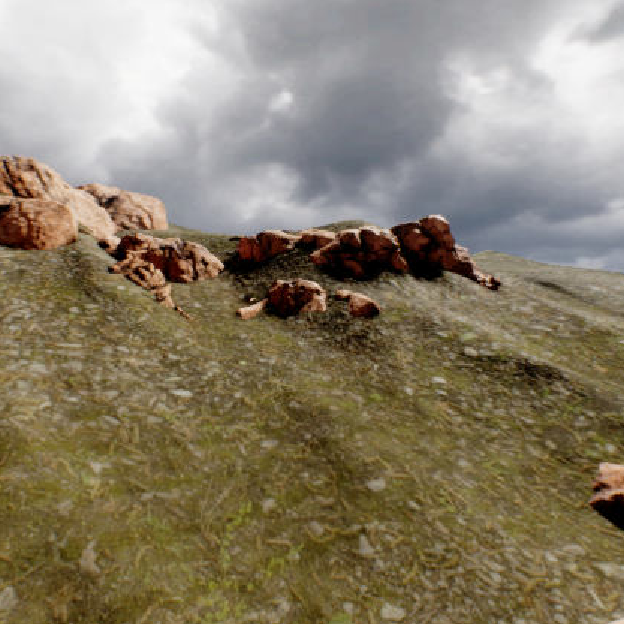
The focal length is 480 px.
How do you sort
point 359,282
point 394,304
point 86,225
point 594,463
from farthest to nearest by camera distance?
point 86,225 → point 359,282 → point 394,304 → point 594,463

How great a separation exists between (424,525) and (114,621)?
49.2 ft

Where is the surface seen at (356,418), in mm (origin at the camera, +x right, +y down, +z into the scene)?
(3016, 7196, 34978)

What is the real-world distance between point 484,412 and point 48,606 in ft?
97.6

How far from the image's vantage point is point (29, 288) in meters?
41.9

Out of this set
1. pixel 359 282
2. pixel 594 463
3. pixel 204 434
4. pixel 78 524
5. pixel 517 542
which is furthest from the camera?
pixel 359 282

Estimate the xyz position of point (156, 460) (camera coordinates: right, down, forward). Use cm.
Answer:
(-911, 842, 2865)

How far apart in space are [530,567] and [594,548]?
4.82 metres

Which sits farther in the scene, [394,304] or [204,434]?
[394,304]

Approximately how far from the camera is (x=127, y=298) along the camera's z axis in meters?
44.9

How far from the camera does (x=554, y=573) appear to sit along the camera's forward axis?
25232mm

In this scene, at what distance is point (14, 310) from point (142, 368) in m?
12.4

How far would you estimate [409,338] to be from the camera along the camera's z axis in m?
45.9

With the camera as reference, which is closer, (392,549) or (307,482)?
(392,549)

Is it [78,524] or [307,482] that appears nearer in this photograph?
[78,524]

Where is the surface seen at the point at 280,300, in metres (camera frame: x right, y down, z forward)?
(-3.51, -1.50, 51.74)

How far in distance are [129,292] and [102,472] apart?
22891 millimetres

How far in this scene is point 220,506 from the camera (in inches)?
1052

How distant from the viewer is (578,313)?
59066mm

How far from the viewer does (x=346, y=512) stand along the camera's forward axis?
27066mm

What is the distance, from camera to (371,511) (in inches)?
1074

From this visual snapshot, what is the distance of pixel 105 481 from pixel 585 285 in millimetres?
79675

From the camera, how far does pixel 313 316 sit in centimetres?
4921
